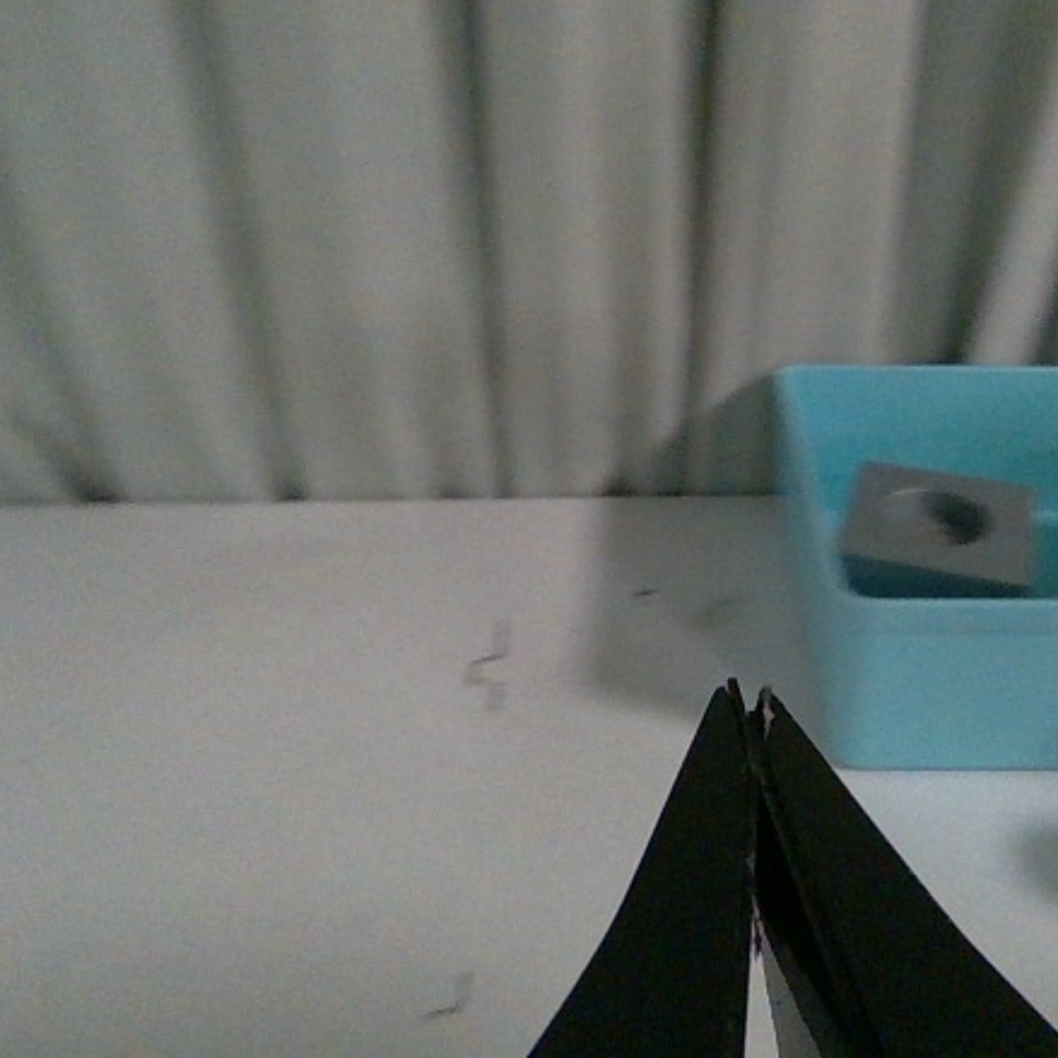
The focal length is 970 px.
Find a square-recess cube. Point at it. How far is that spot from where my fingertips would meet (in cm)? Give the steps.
Where the fingertips would meet: pixel (722, 696), depth ≈ 10.2 cm
Square-recess cube: pixel (924, 533), depth ≈ 47.3 cm
Ahead = object depth - fingertip depth = 47.3 - 10.2 = 37.1 cm
Right of the fingertips ≈ 13.2 cm
Down from the fingertips ≈ -0.2 cm
Total distance = √(ahead² + right² + down²) = √(37.1² + 13.2² + (-0.2)²) = 39.4 cm
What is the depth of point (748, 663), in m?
0.505
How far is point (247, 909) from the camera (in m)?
0.382
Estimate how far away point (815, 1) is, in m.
0.460
